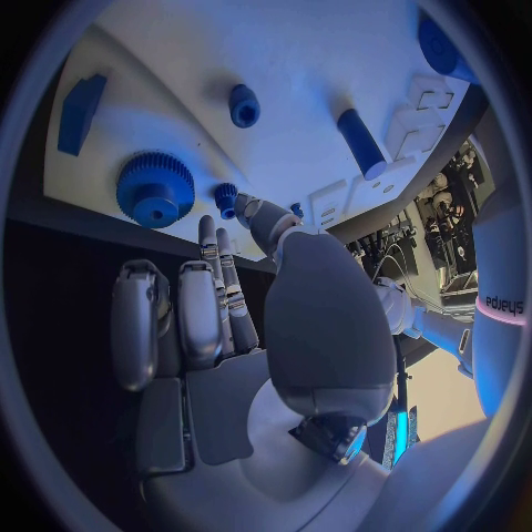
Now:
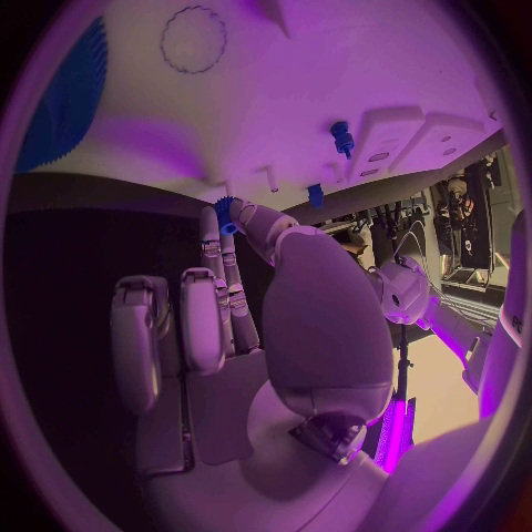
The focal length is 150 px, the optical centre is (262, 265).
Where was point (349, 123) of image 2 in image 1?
[300, 202]
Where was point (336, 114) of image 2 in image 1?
[290, 201]
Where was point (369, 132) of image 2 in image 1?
[313, 204]
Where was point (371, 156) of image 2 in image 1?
[323, 213]
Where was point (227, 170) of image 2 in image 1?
[234, 234]
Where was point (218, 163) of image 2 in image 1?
[230, 231]
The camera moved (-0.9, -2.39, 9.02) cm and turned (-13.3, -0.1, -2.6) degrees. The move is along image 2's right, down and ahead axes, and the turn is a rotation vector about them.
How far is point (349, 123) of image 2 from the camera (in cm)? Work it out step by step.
Match in image 1: (300, 202)
Lens distortion: too large to triangulate
Estimated depth ≈ 8.1 cm
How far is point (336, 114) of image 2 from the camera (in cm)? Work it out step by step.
Match in image 1: (290, 201)
Lens distortion: too large to triangulate
Estimated depth ≈ 7.4 cm
